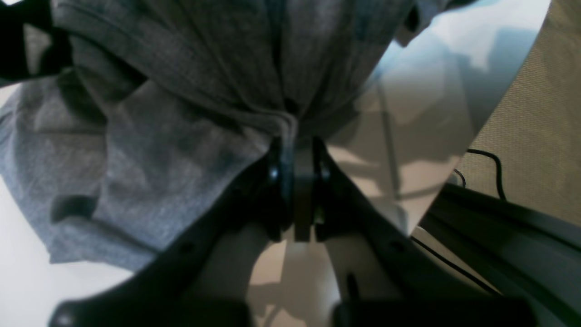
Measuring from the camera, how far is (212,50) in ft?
0.371

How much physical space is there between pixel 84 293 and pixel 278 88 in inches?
8.08

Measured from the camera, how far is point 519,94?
0.842 metres

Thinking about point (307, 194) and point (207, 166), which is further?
point (207, 166)

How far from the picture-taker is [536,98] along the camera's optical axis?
32.86 inches

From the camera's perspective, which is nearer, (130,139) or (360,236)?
(360,236)

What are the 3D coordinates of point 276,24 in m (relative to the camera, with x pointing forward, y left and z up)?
(0.112, 0.009, 0.064)

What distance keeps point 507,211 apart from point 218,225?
259 millimetres

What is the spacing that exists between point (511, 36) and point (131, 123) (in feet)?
0.719

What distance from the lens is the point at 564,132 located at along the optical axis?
0.829 metres

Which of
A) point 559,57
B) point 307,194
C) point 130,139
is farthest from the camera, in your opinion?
point 559,57

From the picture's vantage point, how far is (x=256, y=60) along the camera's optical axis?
11.6 cm

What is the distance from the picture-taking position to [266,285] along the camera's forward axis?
0.160m

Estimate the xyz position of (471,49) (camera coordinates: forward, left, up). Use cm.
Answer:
(14.1, -10.2, 6.7)

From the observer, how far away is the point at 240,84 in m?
0.118

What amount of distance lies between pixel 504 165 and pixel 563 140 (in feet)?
0.661

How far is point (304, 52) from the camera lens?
115 millimetres

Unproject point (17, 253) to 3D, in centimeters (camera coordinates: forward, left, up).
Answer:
(18.2, 21.0, -6.6)

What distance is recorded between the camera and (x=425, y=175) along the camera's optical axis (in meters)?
0.152

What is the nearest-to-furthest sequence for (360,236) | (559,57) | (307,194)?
(360,236)
(307,194)
(559,57)

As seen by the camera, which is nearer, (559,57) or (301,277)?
(301,277)

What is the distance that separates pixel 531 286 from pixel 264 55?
24.4cm

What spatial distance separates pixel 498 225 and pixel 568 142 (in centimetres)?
98.5
